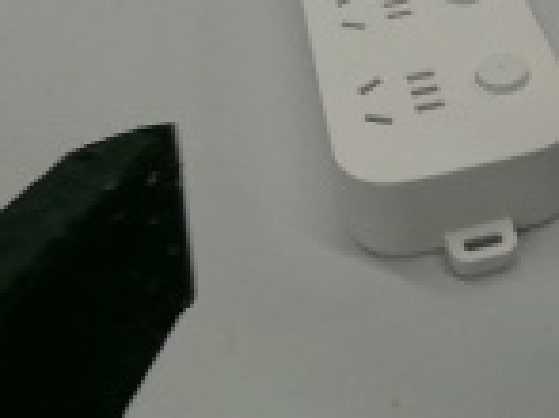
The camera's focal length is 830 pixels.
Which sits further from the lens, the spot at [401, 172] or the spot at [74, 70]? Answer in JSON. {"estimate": "spot at [74, 70]"}
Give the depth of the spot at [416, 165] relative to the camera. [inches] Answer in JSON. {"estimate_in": 8.2}
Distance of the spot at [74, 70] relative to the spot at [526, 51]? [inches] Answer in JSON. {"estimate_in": 6.5}
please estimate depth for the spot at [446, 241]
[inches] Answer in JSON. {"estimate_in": 8.6}
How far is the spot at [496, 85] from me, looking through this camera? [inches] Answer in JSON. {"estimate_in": 8.6}
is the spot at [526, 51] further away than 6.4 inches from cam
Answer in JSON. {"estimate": true}
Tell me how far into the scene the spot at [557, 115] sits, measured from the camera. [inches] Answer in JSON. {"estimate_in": 8.2}
